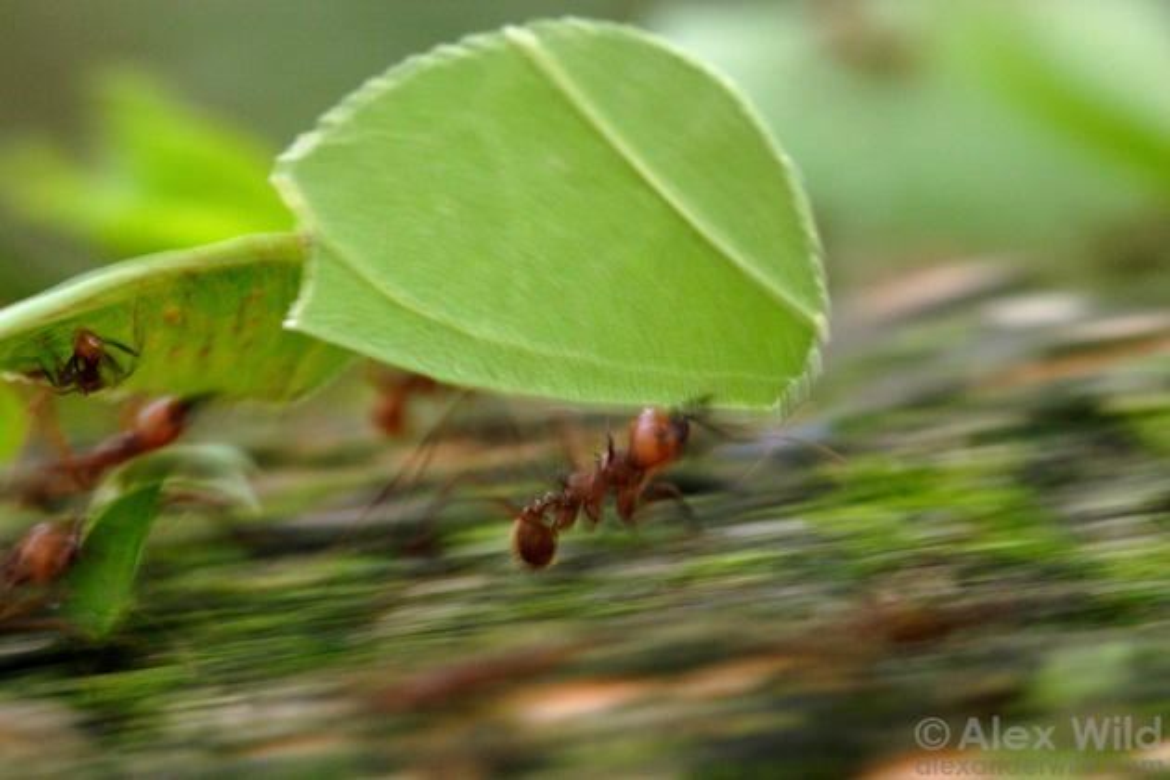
[request] In the actual world, the large green leaf fragment @ (559, 225) is how far from the leafcutter ant @ (597, 485)?
[reply] 1.5 cm.
[request] Check the length of the large green leaf fragment @ (559, 225).
[reply] 1.9 cm.
[request] Can I get the width of the large green leaf fragment @ (559, 225)?
[reply] 1.3 cm.
